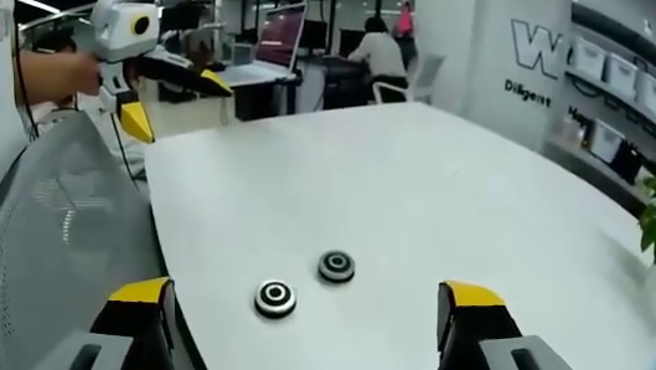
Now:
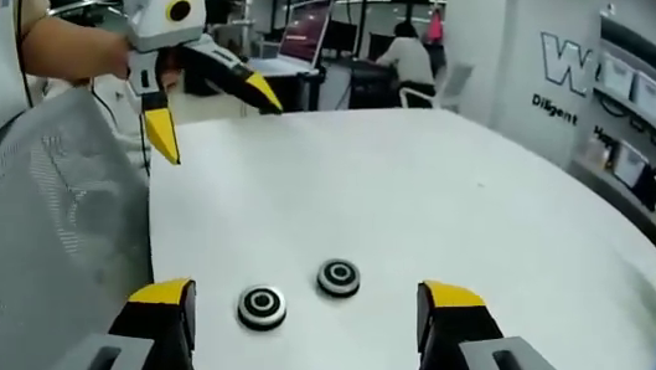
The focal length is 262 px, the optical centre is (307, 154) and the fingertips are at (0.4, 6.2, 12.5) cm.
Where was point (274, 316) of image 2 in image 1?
[286, 305]
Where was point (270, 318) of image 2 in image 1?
[283, 307]
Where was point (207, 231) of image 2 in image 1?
[212, 234]
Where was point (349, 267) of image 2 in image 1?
[344, 257]
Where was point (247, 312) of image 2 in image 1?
[263, 302]
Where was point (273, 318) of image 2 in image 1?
[285, 307]
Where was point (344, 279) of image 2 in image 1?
[341, 267]
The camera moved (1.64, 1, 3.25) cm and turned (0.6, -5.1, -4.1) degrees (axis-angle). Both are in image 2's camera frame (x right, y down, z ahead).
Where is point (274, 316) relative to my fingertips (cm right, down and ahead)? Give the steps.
In image 1: (286, 305)
Lens distortion: significant, but it mostly cancels in the depth
With the camera's turn undone = (286, 305) rotated by (-0.6, 5.1, 4.1) degrees = (298, 307)
Shift in x = 298 - 274 = 24 px
Pixels from centre = 298 - 307 = -9 px
Depth = (focal length * move right - pixels from centre * move ahead) / shift = (262 * 1.64 - (-9) * 3.25) / 24 = (429.68 - (-29.25)) / 24 = 458.93 / 24 = 19.1 cm
Right of the camera ≈ -2.8 cm
Down from the camera ≈ 13.8 cm
From the fingertips = (right, down, depth) - fingertips = (-2.8, 13.8, 19.1) - (0.4, 6.2, 12.5) = (-3.2, 7.6, 6.6) cm
If I closed now, would that point be between the fingertips? no
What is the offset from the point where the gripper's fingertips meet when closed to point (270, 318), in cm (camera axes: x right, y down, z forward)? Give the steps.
In image 1: (283, 307)
Lens distortion: significant, but it mostly cancels in the depth
With the camera's turn undone = (283, 307) rotated by (-0.6, 5.1, 4.1) degrees = (295, 308)
Shift in x = 295 - 270 = 25 px
Pixels from centre = 295 - 307 = -12 px
Depth = (focal length * move right - pixels from centre * move ahead) / shift = (262 * 1.64 - (-12) * 3.25) / 25 = (429.68 - (-39)) / 25 = 468.68 / 25 = 18.7 cm
Right of the camera ≈ -3.0 cm
Down from the camera ≈ 13.7 cm
From the fingertips = (right, down, depth) - fingertips = (-3.0, 13.7, 18.7) - (0.4, 6.2, 12.5) = (-3.4, 7.5, 6.2) cm
If I closed now, would that point be between the fingertips? no
